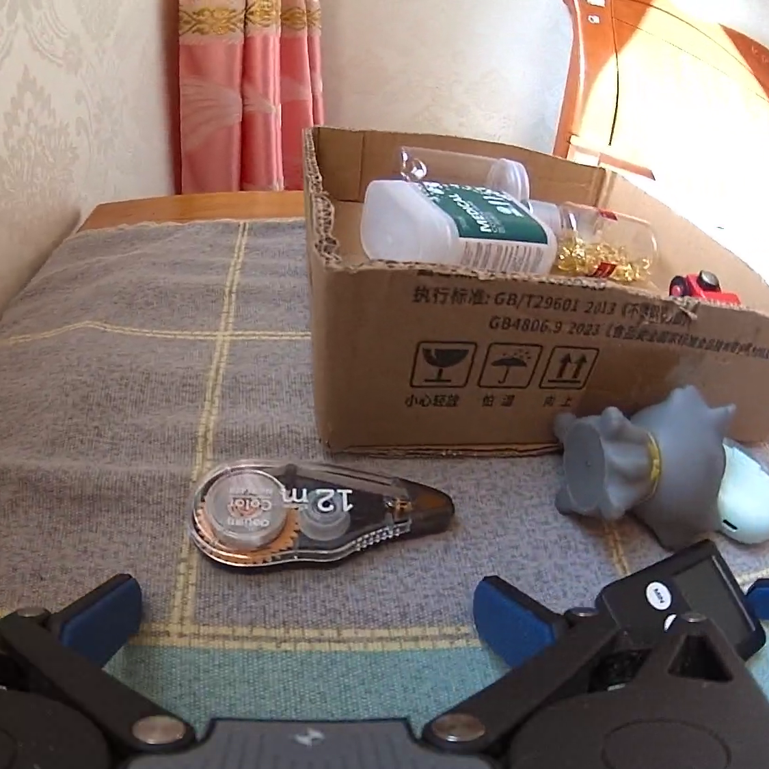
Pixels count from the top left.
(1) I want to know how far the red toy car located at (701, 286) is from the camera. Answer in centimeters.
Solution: 18.3 cm
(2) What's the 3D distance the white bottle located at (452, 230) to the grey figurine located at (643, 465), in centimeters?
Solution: 12.6 cm
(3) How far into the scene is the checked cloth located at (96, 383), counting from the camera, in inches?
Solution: 8.1 in
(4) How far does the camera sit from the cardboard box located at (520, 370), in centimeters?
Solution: 15.8 cm
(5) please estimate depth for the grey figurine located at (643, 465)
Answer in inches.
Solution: 5.4 in
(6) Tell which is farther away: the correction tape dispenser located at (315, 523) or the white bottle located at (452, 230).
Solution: The white bottle
